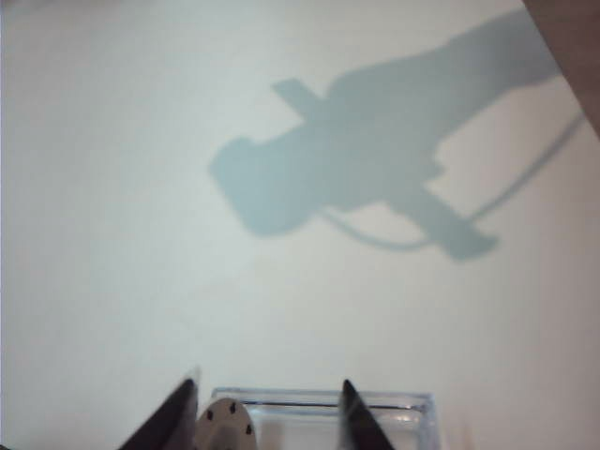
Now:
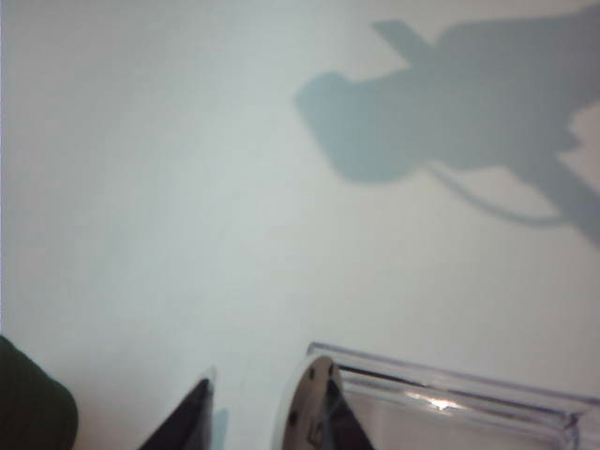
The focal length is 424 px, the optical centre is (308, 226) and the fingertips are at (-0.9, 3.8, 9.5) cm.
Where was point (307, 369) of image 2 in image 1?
[205, 411]
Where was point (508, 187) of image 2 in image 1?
[387, 221]
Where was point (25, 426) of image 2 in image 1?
out of view
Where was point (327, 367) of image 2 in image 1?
[227, 407]
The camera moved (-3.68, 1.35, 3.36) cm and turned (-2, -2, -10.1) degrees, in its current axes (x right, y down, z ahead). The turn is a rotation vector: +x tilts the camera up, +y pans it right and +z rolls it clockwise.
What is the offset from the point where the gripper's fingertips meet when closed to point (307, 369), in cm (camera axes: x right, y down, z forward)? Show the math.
In image 1: (205, 411)
Lens distortion: small
Corrected for the turn = (205, 411) rotated by (2, 2, 10.1) degrees = (193, 373)
Disparity in x = 193 - 307 = -114 px
Pixels from centre = 193 - 308 = -115 px
Depth = (focal length * move right - pixels from centre * move ahead) / disparity = (424 * (-3.68) - (-115) * 3.36) / (-114) = (-1560.32 - (-386.4)) / (-114) = -1173.92 / (-114) = 10.3 cm
Right of the camera = (x - centre x) * depth / focal length = (307 - 308) * 10.3 / 424 = 0.0 cm
Down from the camera = (y - centre y) * depth / focal length = (369 - 226) * 10.3 / 424 = 3.5 cm
From the fingertips = (right, down, depth) - fingertips = (0.0, 3.5, 10.3) - (-0.9, 3.8, 9.5) = (0.9, -0.3, 0.8) cm
Would the fingertips close on that exact spot? maybe
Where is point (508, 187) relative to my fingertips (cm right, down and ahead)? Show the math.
In image 1: (387, 221)
Lens distortion: small
Corrected for the turn = (387, 221) rotated by (2, 2, 10.1) degrees = (403, 222)
Disparity in x = 403 - 508 = -105 px
Pixels from centre = 403 - 308 = 95 px
Depth = (focal length * move right - pixels from centre * move ahead) / disparity = (424 * (-3.68) - 95 * 3.36) / (-105) = (-1560.32 - 319.2) / (-105) = -1879.52 / (-105) = 17.9 cm
Right of the camera = (x - centre x) * depth / focal length = (508 - 308) * 17.9 / 424 = 8.4 cm
Down from the camera = (y - centre y) * depth / focal length = (187 - 226) * 17.9 / 424 = -1.6 cm
From the fingertips = (right, down, depth) - fingertips = (8.4, -1.6, 17.9) - (-0.9, 3.8, 9.5) = (9.3, -5.4, 8.4) cm
Would the fingertips close on that exact spot? no
